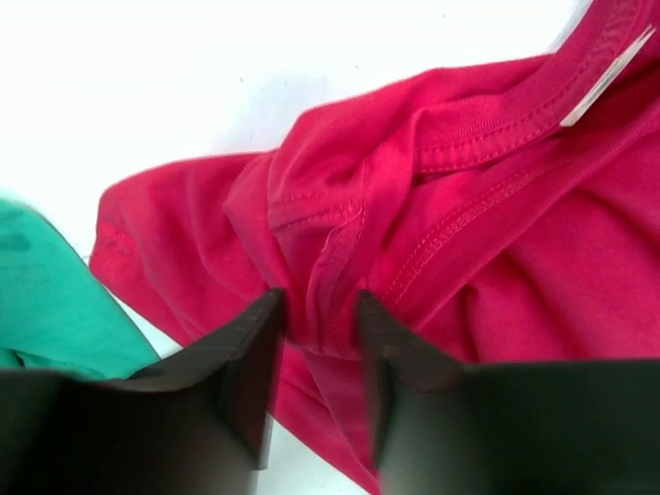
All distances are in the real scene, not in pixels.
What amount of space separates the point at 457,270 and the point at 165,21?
0.198m

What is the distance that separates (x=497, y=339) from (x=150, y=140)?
20.4 centimetres

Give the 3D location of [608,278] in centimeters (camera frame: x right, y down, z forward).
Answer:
(9.2, 0.9, 13.4)

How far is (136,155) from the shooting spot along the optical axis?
0.751ft

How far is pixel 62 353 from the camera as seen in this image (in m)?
0.250

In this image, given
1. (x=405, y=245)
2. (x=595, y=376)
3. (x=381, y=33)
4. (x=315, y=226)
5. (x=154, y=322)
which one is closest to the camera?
(x=595, y=376)

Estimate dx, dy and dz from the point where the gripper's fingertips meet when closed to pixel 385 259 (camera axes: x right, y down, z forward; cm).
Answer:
(2.6, -1.4, 0.7)

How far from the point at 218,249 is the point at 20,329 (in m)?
0.165

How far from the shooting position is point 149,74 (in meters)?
0.219

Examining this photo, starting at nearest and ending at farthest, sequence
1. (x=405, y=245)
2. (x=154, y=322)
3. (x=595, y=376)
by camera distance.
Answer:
1. (x=595, y=376)
2. (x=405, y=245)
3. (x=154, y=322)

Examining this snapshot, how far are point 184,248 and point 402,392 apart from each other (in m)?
0.173

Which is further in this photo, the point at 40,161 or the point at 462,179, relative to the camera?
the point at 40,161

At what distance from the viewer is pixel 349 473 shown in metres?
0.203

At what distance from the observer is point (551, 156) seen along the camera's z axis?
0.459 feet

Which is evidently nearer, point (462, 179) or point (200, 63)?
point (462, 179)

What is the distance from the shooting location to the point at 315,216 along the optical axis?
0.127 metres

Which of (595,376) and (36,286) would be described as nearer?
(595,376)

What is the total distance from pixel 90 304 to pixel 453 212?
0.737 ft

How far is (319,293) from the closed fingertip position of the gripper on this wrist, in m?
0.011

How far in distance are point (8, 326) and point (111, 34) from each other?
194mm

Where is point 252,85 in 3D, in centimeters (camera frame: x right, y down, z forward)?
(-4.0, -8.4, 20.0)

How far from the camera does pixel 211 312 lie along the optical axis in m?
0.210

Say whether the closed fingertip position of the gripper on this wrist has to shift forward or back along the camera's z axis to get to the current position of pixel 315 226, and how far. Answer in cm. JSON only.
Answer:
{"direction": "back", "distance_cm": 2.2}

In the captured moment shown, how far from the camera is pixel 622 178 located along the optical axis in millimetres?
136

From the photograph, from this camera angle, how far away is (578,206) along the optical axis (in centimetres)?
14.1

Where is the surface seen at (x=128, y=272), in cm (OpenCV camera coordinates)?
(-11.8, 1.1, 23.1)

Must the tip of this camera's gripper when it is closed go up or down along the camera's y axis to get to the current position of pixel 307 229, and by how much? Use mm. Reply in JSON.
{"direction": "up", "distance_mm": 24}
